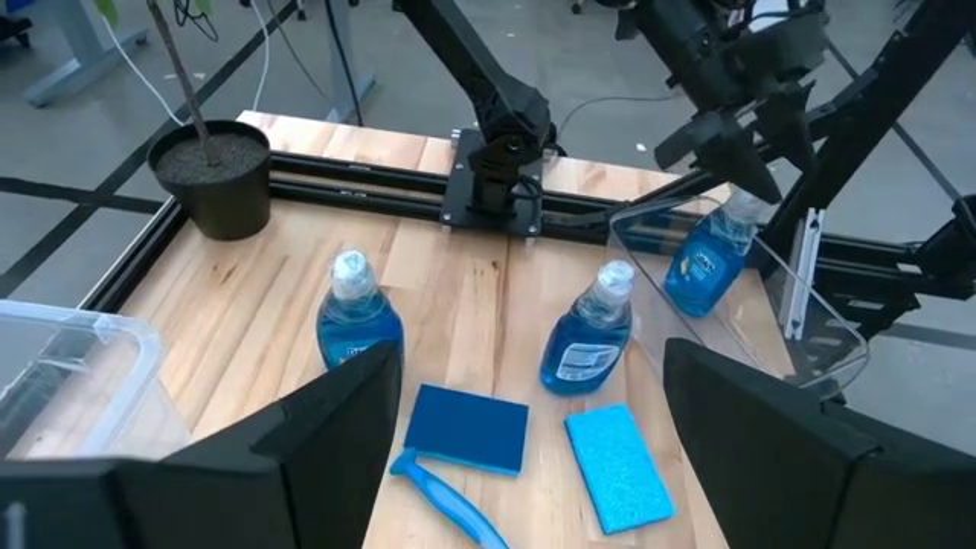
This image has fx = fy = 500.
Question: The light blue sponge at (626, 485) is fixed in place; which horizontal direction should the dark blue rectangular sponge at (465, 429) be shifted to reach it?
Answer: right

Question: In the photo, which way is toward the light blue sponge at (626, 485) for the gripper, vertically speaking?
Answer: down

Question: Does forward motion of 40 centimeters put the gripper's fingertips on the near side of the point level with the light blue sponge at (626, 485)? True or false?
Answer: False.

